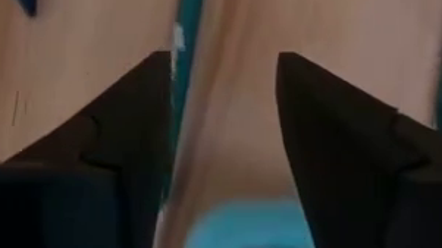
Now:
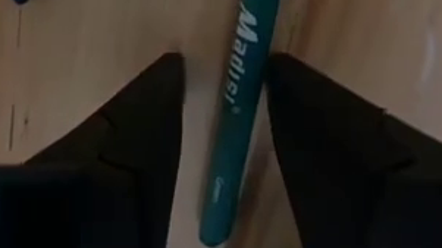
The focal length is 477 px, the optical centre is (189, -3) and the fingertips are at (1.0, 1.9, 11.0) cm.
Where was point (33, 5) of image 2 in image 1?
[39, 20]
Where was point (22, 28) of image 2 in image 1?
[31, 37]
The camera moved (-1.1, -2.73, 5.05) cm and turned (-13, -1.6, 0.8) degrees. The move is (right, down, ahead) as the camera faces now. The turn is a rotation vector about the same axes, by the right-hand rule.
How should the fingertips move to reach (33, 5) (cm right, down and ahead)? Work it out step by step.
In image 1: (39, 20)
Lens distortion: small
Corrected for the turn = (39, 20) rotated by (13, 1.6, -0.8) degrees = (51, -87)
Disparity in y = -87 - 5 = -92 px
Pixels from centre = -87 - (-3) = -84 px
Depth = (focal length × move down - pixels from centre × move ahead) / disparity = (477 × (-2.73) - (-84) × 5.05) / (-92) = (-1302.21 - (-424.2)) / (-92) = -878.01 / (-92) = 9.5 cm
Right of the camera = (x - centre x) × depth / focal length = (33 - 189) × 9.5 / 477 = -3.1 cm
Down from the camera = (y - centre y) × depth / focal length = (5 - (-3)) × 9.5 / 477 = 0.2 cm
Offset = (right, down, depth) - fingertips = (-3.1, 0.2, 9.5) - (1.0, 1.9, 11.0) = (-4.1, -1.7, -1.5) cm
Would closing now pinch that exact spot? no
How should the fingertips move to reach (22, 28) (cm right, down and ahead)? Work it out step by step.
In image 1: (31, 37)
Lens distortion: small
Corrected for the turn = (31, 37) rotated by (13, 1.6, -0.8) degrees = (45, -70)
Disparity in y = -70 - 28 = -98 px
Pixels from centre = -70 - (-3) = -67 px
Depth = (focal length × move down - pixels from centre × move ahead) / disparity = (477 × (-2.73) - (-67) × 5.05) / (-98) = (-1302.21 - (-338.35)) / (-98) = -963.86 / (-98) = 9.8 cm
Right of the camera = (x - centre x) × depth / focal length = (22 - 189) × 9.8 / 477 = -3.4 cm
Down from the camera = (y - centre y) × depth / focal length = (28 - (-3)) × 9.8 / 477 = 0.6 cm
Offset = (right, down, depth) - fingertips = (-3.4, 0.6, 9.8) - (1.0, 1.9, 11.0) = (-4.4, -1.3, -1.2) cm
Would closing now pinch that exact spot? maybe
